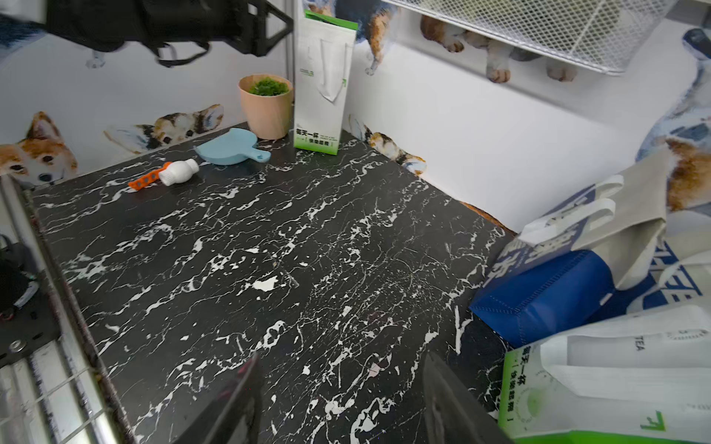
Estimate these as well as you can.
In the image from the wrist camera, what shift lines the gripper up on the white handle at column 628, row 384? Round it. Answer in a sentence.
Aiming the tool tip at the white handle at column 628, row 384 without moving forward requires 24 cm to the right and 12 cm down.

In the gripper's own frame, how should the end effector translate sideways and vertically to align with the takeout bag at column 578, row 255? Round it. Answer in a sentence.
The in-plane displacement from the gripper axis to the takeout bag at column 578, row 255 amounts to 28 cm to the right and 7 cm down.

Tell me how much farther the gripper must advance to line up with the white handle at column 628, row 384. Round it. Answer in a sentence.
Depth-wise, along the approach, the white handle at column 628, row 384 lies in front of the fingers by 7 cm.

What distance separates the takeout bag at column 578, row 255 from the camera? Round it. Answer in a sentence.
The camera is separated from the takeout bag at column 578, row 255 by 29 cm.

